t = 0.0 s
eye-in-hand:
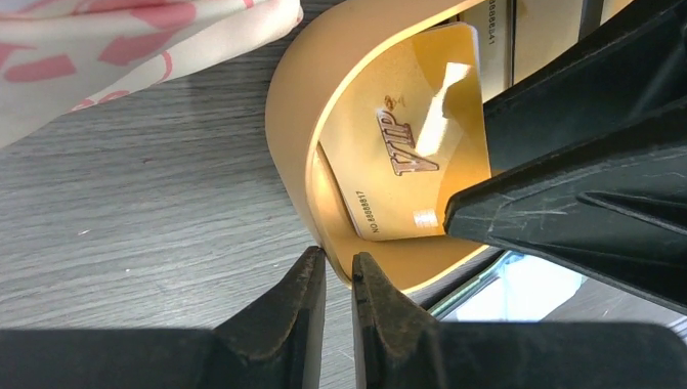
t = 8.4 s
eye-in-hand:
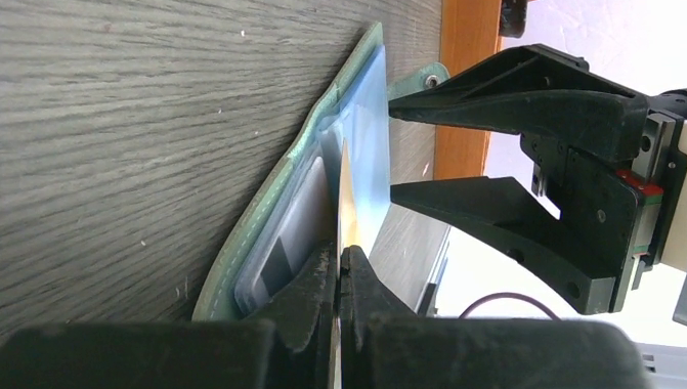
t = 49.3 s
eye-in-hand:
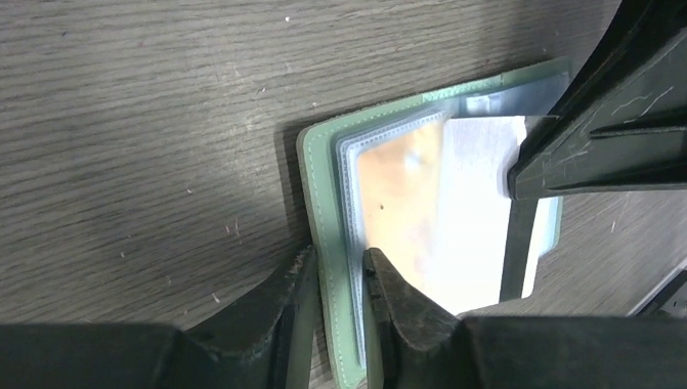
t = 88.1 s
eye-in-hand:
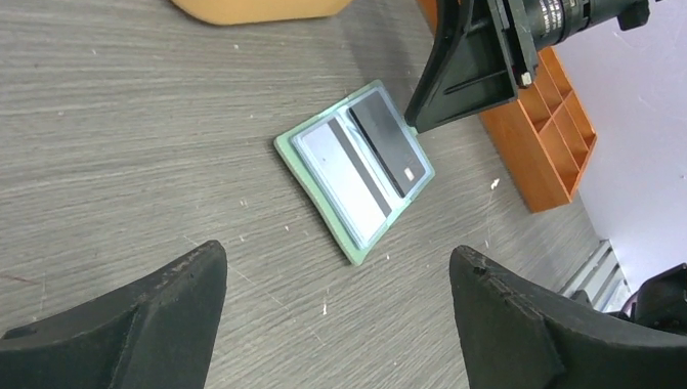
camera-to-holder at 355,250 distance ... 31 cm
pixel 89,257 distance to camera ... 20 cm
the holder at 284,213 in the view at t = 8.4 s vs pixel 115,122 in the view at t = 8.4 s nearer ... Pixel 115,122 in the view at t = 8.4 s
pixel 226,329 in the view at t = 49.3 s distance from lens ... 8 cm
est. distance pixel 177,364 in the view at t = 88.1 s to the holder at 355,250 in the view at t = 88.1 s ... 21 cm
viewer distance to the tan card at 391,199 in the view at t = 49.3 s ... 16 cm
